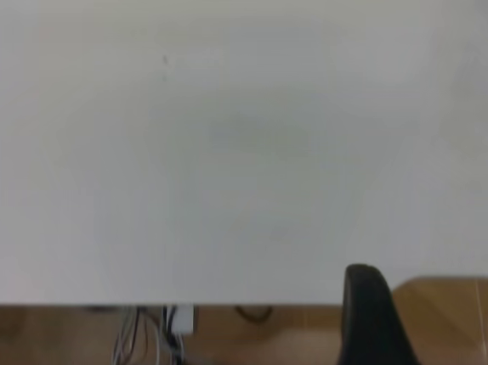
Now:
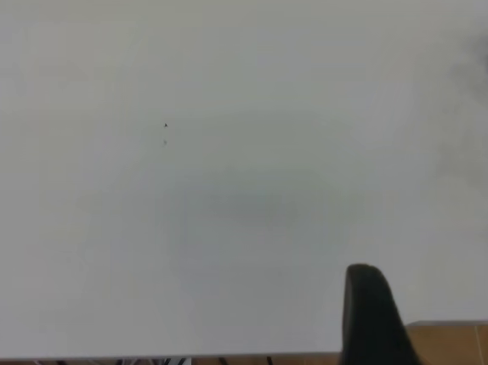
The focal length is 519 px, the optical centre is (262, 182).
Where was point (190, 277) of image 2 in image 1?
[192, 221]
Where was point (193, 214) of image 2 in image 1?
[194, 155]
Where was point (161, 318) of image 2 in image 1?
[163, 262]
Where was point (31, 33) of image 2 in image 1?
out of view
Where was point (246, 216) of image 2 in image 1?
[249, 159]
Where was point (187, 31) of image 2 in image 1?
out of view
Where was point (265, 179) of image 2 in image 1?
[270, 120]
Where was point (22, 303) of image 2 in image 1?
[21, 243]
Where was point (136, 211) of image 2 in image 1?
[135, 151]
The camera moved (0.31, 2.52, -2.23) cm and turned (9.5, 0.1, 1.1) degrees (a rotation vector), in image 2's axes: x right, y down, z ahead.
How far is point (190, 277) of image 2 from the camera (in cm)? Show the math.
Match in image 1: (192, 221)
Lens distortion: small
Without the rotation = (192, 221) rotated by (-9.5, -0.1, -1.1) degrees = (191, 311)
Parallax in y = 311 - 277 = 34 px
Pixels from centre = 311 - 182 = 129 px
Depth = (focal length × move down - pixels from centre × move ahead) / parallax = (519 × 2.52 - 129 × (-2.23)) / 34 = (1307.88 - (-287.67)) / 34 = 1595.55 / 34 = 46.9 cm
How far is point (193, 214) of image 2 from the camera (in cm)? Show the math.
Match in image 1: (194, 155)
Lens distortion: small
Without the rotation = (194, 155) rotated by (-9.5, -0.1, -1.1) degrees = (193, 243)
Parallax in y = 243 - 214 = 29 px
Pixels from centre = 243 - 182 = 61 px
Depth = (focal length × move down - pixels from centre × move ahead) / parallax = (519 × 2.52 - 61 × (-2.23)) / 29 = (1307.88 - (-136.03)) / 29 = 1443.91 / 29 = 49.8 cm
